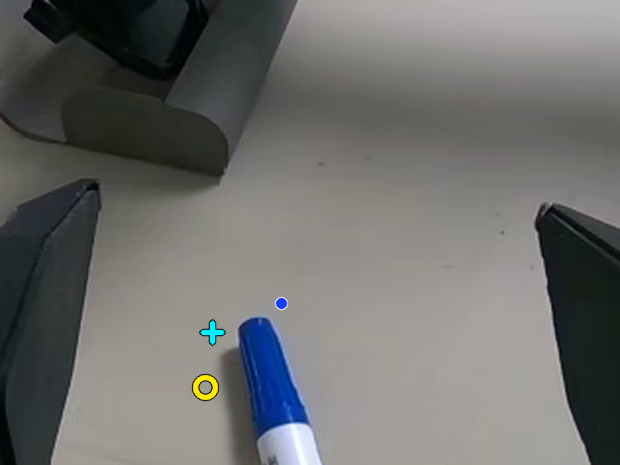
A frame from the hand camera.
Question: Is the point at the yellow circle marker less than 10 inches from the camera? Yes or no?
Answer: Yes.

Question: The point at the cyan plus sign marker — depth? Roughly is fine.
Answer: 9 inches.

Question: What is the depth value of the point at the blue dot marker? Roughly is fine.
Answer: 9 inches.

